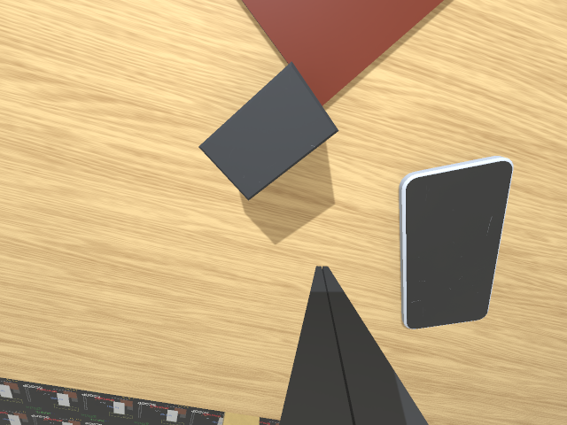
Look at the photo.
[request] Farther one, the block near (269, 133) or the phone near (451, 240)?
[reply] the phone
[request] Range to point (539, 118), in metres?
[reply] 0.165 m
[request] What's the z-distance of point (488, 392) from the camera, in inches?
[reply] 11.5 in
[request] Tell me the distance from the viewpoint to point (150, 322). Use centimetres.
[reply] 24.6 cm
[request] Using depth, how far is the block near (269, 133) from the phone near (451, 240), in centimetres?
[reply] 16.7 cm
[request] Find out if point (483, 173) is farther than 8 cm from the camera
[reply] yes
